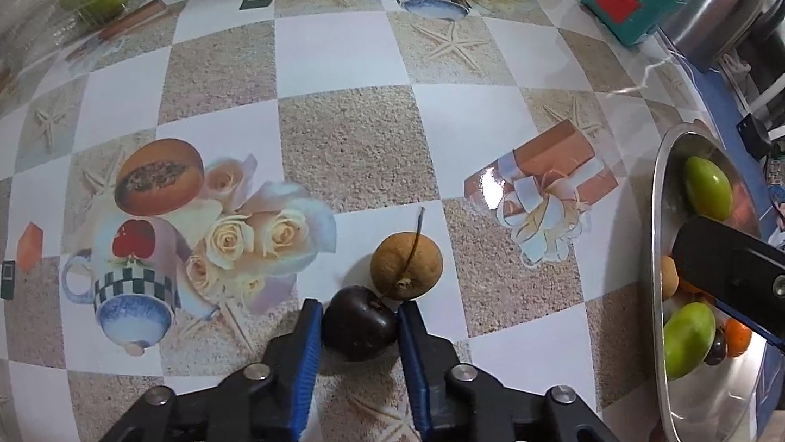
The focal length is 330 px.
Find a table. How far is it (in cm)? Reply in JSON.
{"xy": [351, 67], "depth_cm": 16.0}
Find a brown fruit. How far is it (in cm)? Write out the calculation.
Pixel: (407, 265)
Edge pixels: (370, 265), (442, 265)
Apparent span = 442 - 370 = 72 px
Physical span ~ 2.5 cm
Distance = focal length * physical span / apparent span = 330 * 2.5 / 72 = 11.5 cm
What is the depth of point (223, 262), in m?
0.13
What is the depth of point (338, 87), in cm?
15.6
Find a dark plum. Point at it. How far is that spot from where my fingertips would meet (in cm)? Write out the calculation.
Where the fingertips would meet: pixel (355, 307), depth ~ 13.1 cm
Dark plum: pixel (359, 323), depth ~ 11.0 cm
Forward = object depth - fingertip depth = 11.0 - 13.1 = -2.1 cm
Right of the fingertips ~ 0.1 cm
Down from the fingertips ~ 0.0 cm
Distance = sqrt(forward**2 + right**2 + down**2) = sqrt((-2.1)**2 + 0.1**2 + 0.0**2) = 2.1 cm
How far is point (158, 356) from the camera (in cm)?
11.9
